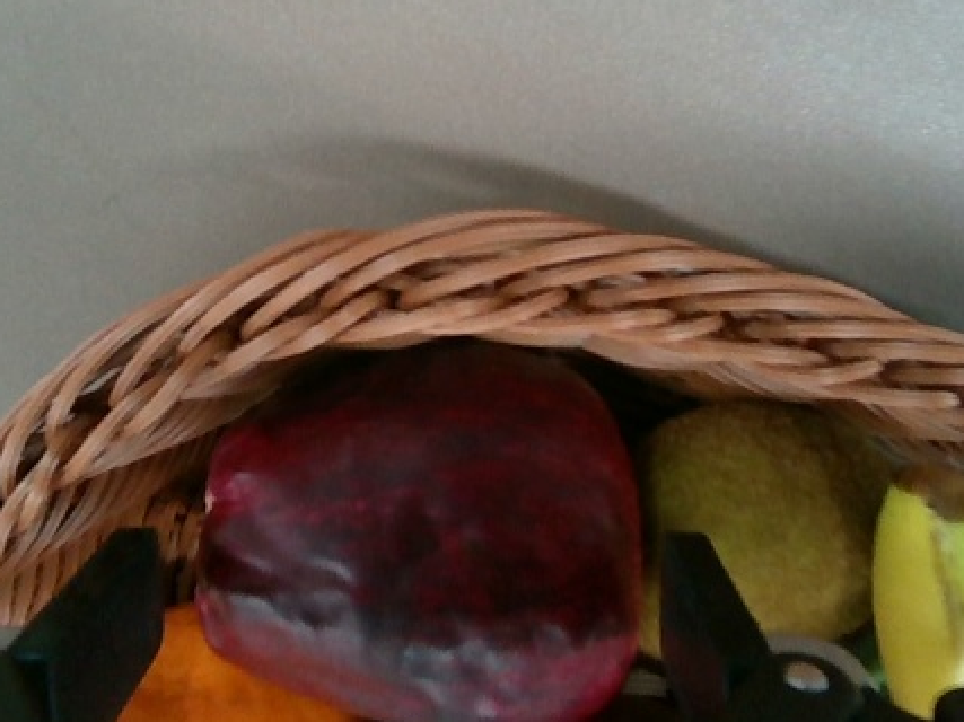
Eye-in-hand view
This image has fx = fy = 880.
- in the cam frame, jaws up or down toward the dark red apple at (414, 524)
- Up.
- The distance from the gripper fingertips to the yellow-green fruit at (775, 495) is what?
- About 6.9 centimetres.
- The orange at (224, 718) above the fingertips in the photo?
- No.
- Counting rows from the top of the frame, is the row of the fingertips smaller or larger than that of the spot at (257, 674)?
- Smaller.
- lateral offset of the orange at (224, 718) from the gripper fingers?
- 3.3 centimetres to the left.
